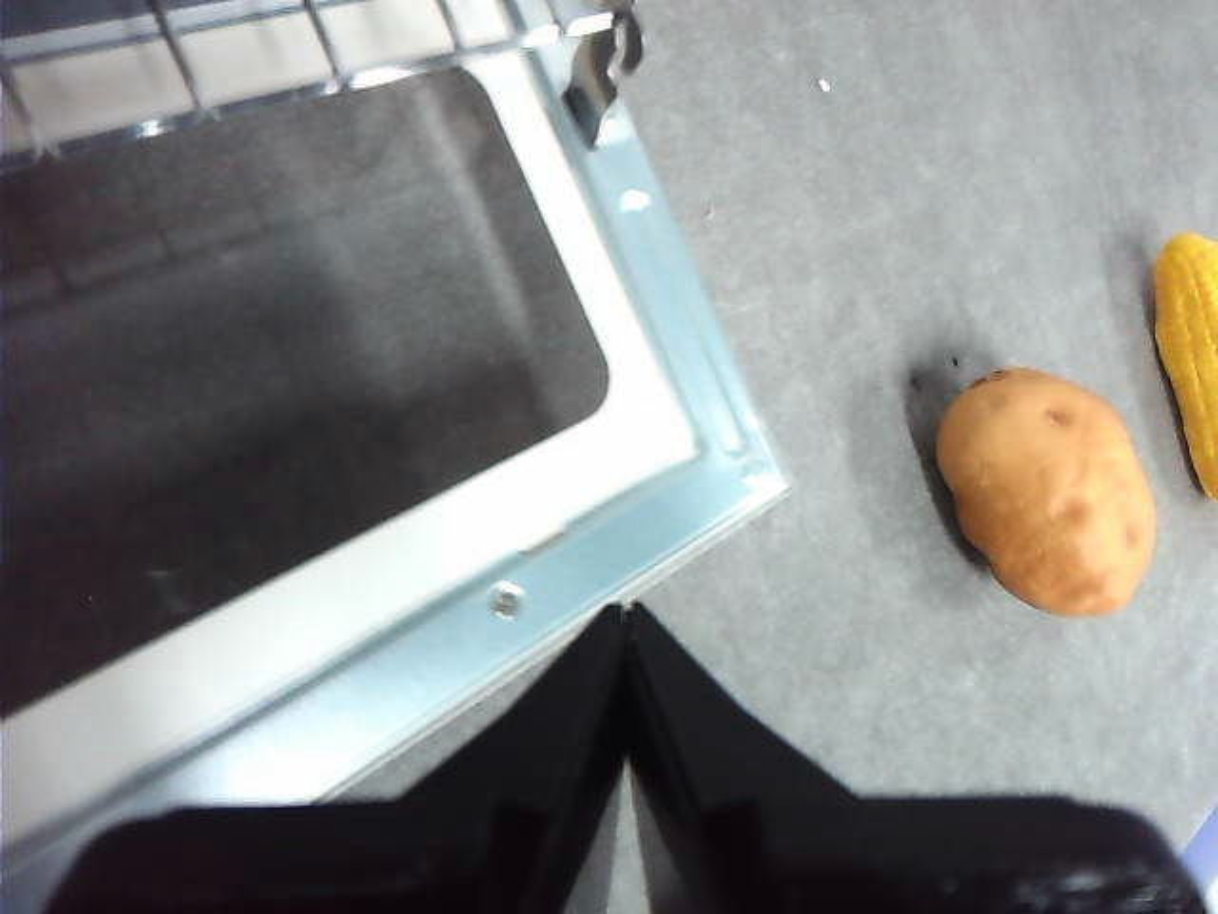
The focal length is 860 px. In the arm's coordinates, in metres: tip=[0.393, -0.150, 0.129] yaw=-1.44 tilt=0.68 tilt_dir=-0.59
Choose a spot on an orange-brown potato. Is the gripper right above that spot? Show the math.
Orange-brown potato: pixel (1047, 492)
Spot straight below the gripper: (473, 638)
Error right in the image: about 0.200 m
Error up in the image: about 0.040 m
Image right, in the arm's axes = (cos(yaw), sin(yaw)) = (cos(-1.44), sin(-1.44)) = (0.130, -0.991)
Image up, in the arm's axes = (-sin(yaw), cos(yaw)) = (0.991, 0.130)
Move = error right * image right + error up * image up = 0.200 * (0.130, -0.991) + 0.040 * (0.991, 0.130) = (0.066, -0.193) m
Target = tip + move = (0.393, -0.150) + (0.066, -0.193) = (0.459, -0.343) m
Length of the move = sqrt(0.066^2 + (-0.193)^2) = 0.204 m
Lined up (within 0.02 m)? 0.204 >= 0.02, so no
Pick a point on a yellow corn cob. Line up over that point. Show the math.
Yellow corn cob: pixel (1190, 351)
Spot straight below the gripper: (473, 638)
Error right in the image: about 0.350 m
Error up in the image: about 0.113 m
Image right, in the arm's axes = (cos(yaw), sin(yaw)) = (cos(-1.44), sin(-1.44)) = (0.130, -0.991)
Image up, in the arm's axes = (-sin(yaw), cos(yaw)) = (0.991, 0.130)
Move = error right * image right + error up * image up = 0.350 * (0.130, -0.991) + 0.113 * (0.991, 0.130) = (0.157, -0.332) m
Target = tip + move = (0.393, -0.150) + (0.157, -0.332) = (0.550, -0.482) m
Length of the move = sqrt(0.157^2 + (-0.332)^2) = 0.367 m
Lined up before the move (within 0.02 m)? 0.367 >= 0.02, so no
